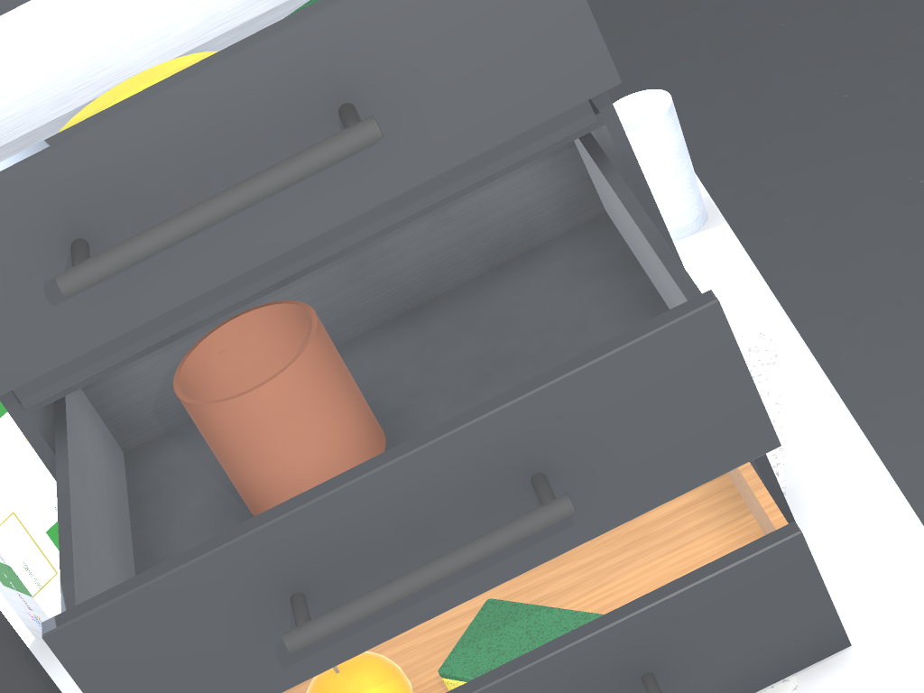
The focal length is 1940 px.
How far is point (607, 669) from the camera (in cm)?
111.6
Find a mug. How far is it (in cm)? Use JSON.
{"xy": [281, 412], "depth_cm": 105.6}
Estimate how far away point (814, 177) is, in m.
3.04
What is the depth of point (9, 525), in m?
1.44
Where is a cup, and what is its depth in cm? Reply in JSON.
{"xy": [663, 159], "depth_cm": 155.6}
